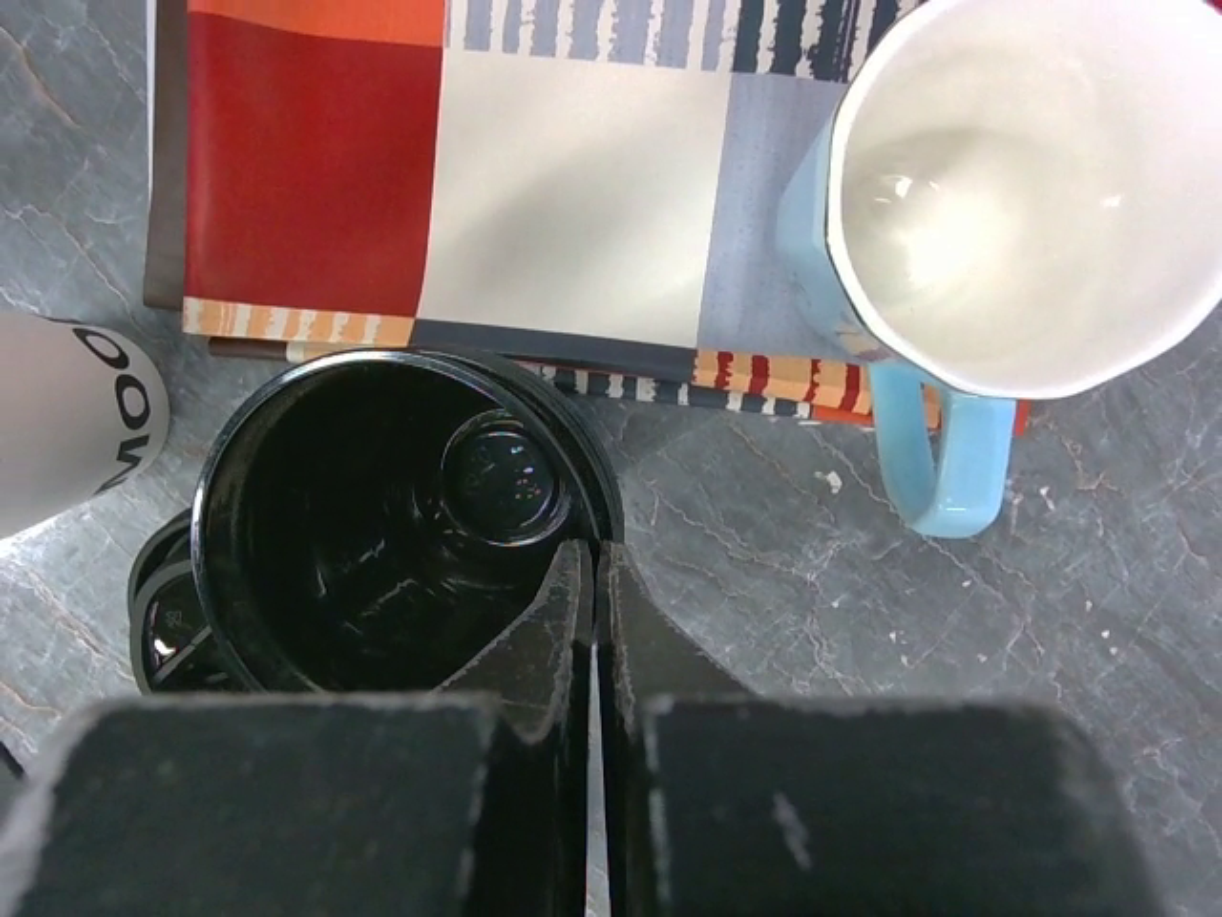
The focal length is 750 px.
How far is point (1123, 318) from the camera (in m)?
0.151
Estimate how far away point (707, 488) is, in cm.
27.5
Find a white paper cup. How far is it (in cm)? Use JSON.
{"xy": [83, 392], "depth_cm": 23.4}
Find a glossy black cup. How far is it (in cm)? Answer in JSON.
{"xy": [388, 501], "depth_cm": 21.5}
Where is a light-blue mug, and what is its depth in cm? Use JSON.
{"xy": [999, 218], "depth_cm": 22.2}
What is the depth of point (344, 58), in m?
0.251
